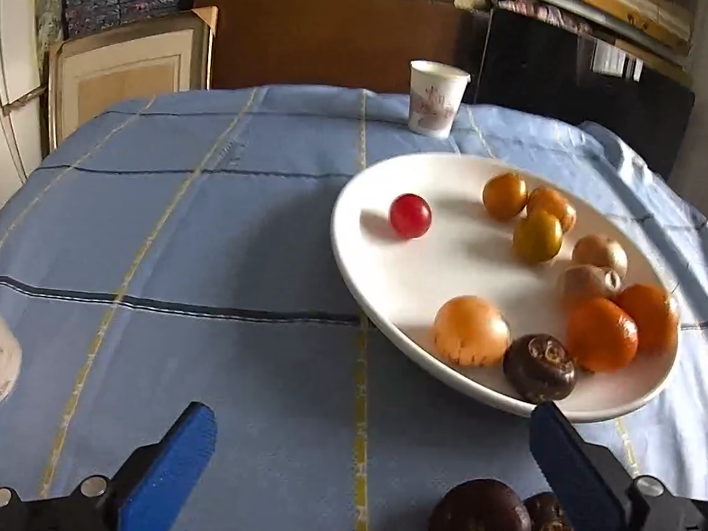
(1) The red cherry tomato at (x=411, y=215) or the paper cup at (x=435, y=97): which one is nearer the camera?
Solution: red cherry tomato
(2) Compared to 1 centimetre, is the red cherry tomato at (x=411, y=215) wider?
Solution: Yes
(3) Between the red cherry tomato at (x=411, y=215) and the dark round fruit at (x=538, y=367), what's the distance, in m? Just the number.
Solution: 0.132
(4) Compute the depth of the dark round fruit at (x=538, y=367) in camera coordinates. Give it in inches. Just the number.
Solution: 6.8
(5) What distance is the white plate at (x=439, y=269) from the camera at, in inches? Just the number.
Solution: 10.0
